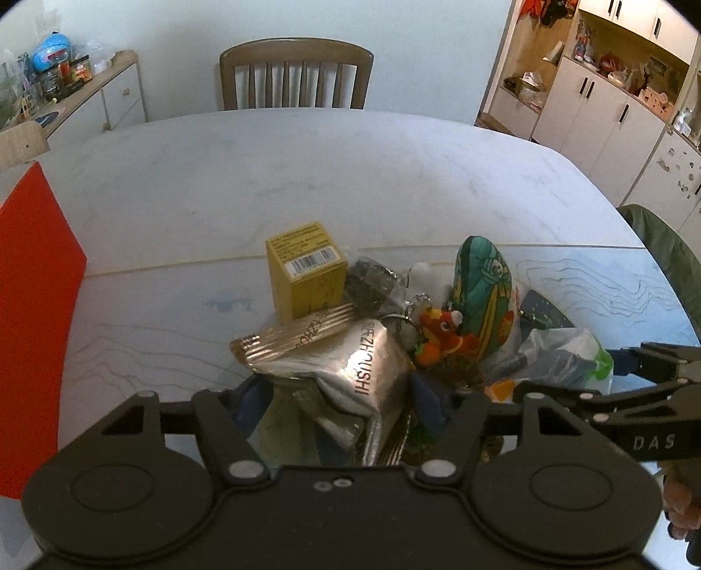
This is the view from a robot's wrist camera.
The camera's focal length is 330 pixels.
quick check: the yellow box at column 305, row 270 or the small red plush toy at column 443, row 331 closer to cam? The yellow box.
How far off is the pale marble table at column 307, row 176 from whoever took this picture? 0.32m.
Quick one: depth of the green-and-white fabric charm at column 484, row 292? 0.19m.
What's the depth of the silver foil pouch at column 351, row 368 in this frame? 0.13m.
Work out how much farther the spot at column 539, row 303 lies from the camera than the spot at column 182, row 368 does. 0.07m.
